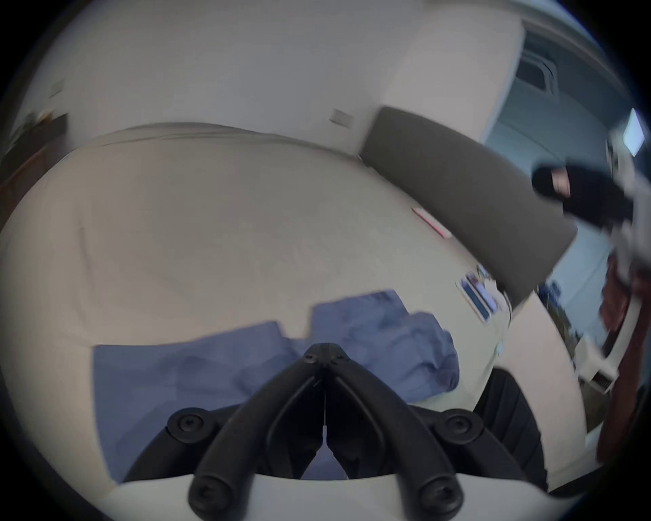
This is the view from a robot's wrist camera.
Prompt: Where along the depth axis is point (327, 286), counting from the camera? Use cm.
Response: 29.9 centimeters.

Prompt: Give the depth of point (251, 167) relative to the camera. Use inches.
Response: 20.9 inches.

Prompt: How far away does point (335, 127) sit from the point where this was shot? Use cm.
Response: 119.5 centimeters.

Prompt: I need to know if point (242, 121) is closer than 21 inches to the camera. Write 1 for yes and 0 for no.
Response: 0

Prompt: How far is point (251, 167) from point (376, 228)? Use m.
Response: 0.426 meters.

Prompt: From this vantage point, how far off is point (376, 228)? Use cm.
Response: 52.3 centimeters.

